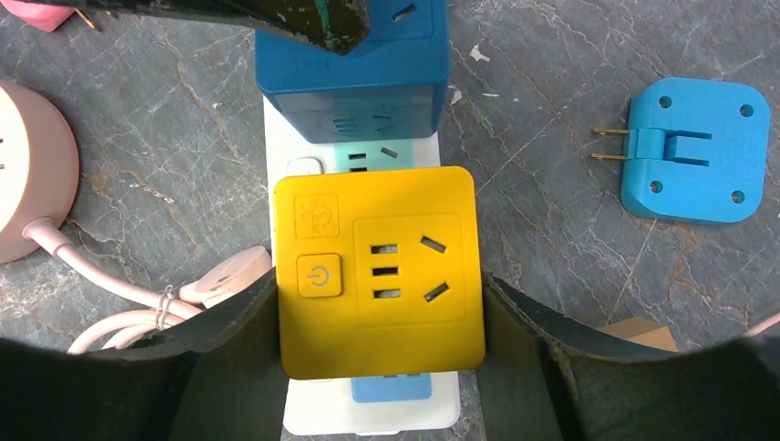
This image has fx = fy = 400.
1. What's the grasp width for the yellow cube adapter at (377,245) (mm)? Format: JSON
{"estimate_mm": 58}
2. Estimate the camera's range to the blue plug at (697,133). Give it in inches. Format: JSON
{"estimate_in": 7.1}
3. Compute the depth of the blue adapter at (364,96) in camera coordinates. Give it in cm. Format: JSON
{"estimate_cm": 12.4}
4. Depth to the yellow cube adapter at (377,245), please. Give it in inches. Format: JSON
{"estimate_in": 4.5}
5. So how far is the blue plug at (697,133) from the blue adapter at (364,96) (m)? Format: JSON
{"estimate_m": 0.161}
